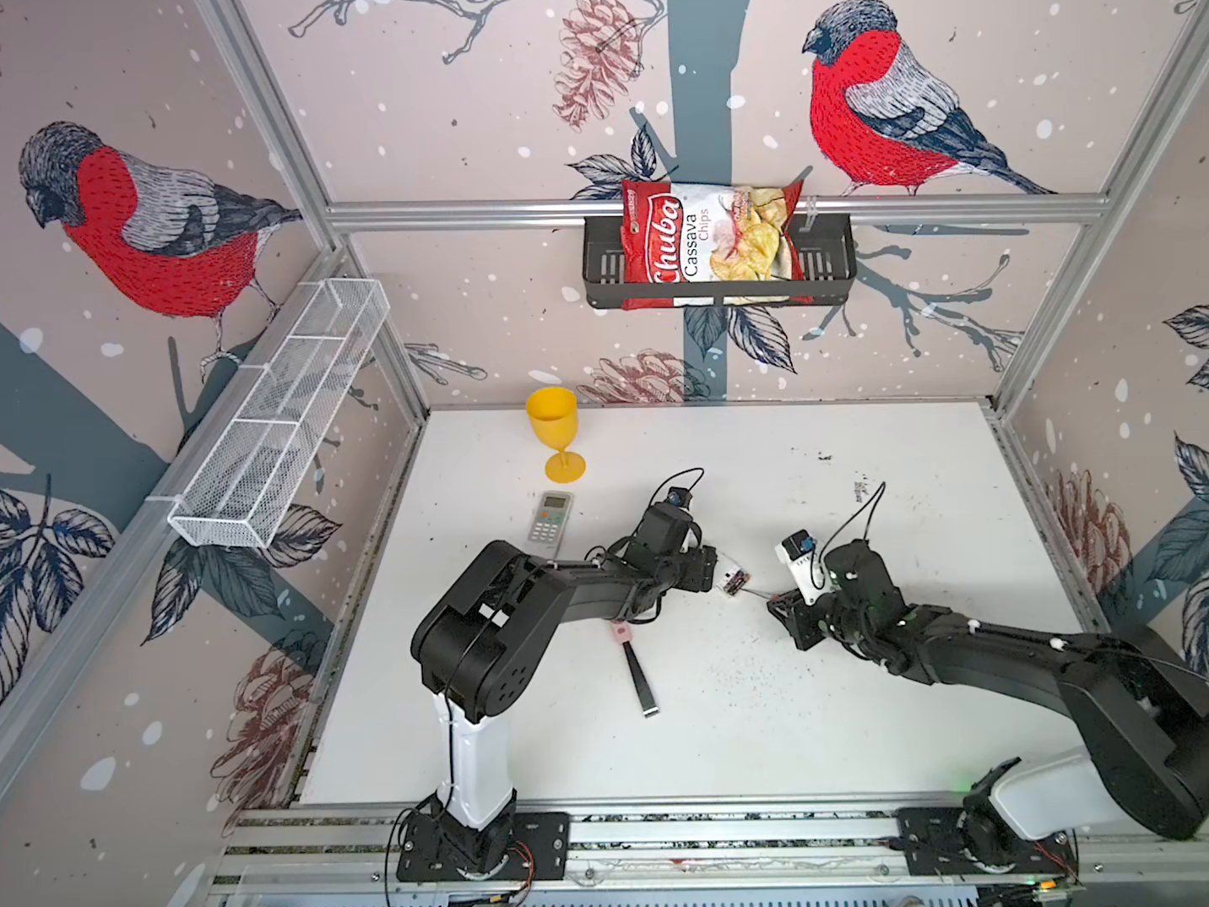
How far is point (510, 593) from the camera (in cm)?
57.0
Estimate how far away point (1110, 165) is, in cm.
91.7
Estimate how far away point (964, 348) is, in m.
1.185
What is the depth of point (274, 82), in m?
0.812
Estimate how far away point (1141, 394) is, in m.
0.903
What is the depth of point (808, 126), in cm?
89.1
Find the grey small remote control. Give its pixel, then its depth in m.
(552, 516), 1.059 m
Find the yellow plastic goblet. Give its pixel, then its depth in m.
(554, 410), 1.048 m
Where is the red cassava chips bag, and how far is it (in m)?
(682, 244), 0.885 m
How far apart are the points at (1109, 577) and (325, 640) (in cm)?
125.0
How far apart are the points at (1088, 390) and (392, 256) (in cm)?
117.1
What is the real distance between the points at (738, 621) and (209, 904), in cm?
73.1
